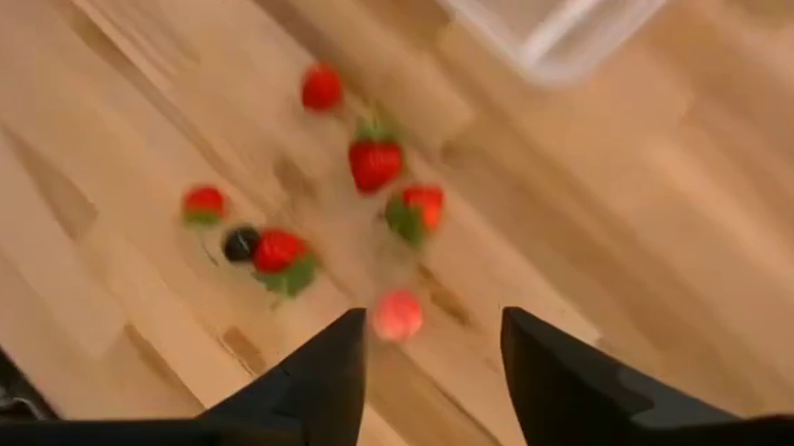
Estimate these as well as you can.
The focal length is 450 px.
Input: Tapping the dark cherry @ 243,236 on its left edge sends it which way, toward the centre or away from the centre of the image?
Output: toward the centre
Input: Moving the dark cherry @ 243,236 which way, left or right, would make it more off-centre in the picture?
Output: left
